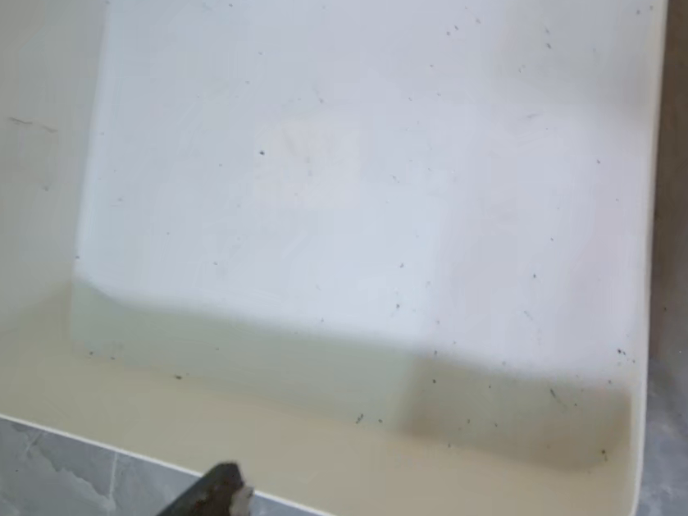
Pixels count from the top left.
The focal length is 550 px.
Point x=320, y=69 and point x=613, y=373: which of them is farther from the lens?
point x=320, y=69
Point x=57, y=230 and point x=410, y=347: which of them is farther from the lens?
point x=57, y=230
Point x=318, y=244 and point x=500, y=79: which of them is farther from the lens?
point x=318, y=244
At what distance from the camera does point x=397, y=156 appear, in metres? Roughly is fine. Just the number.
0.21
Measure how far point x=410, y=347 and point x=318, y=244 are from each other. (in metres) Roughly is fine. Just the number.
0.05
